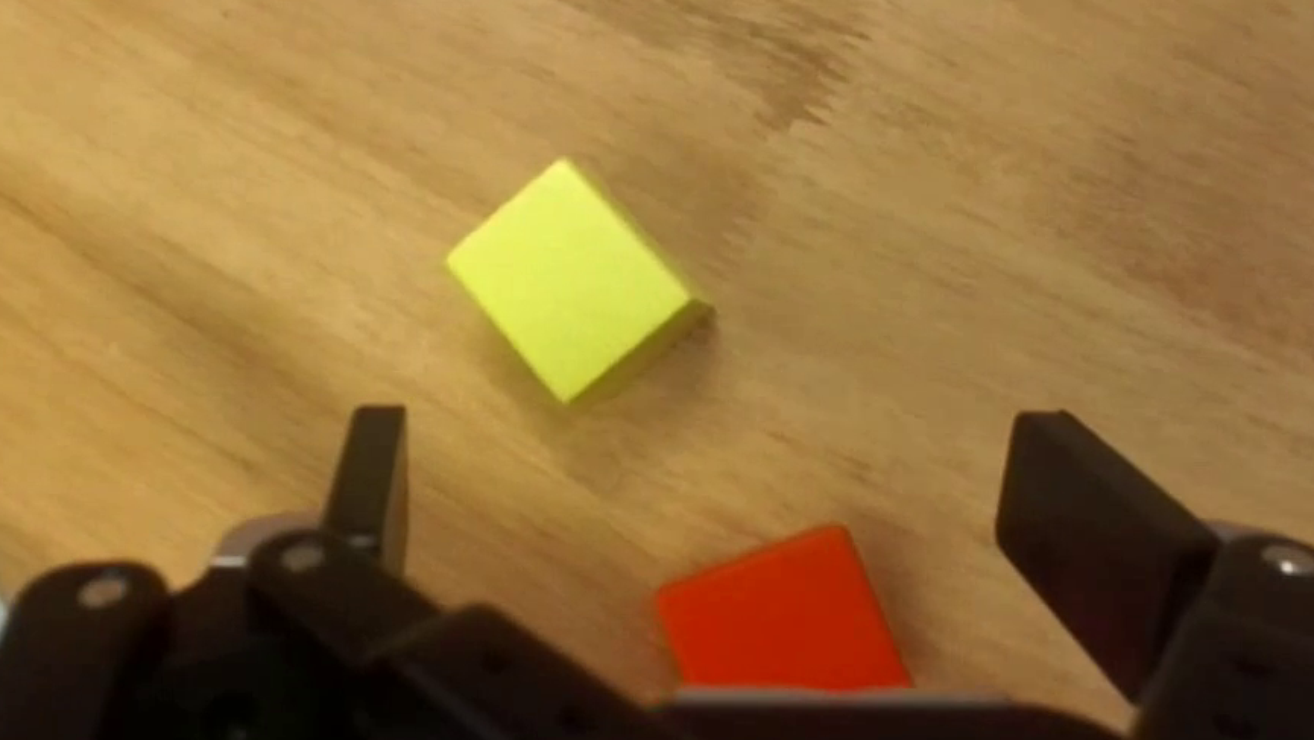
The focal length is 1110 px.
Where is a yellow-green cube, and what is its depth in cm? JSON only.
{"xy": [571, 283], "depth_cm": 18.9}
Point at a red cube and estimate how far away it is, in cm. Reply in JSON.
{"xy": [787, 616], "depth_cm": 17.3}
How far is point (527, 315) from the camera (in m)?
0.189
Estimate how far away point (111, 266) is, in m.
0.236
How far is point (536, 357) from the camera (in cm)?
18.8
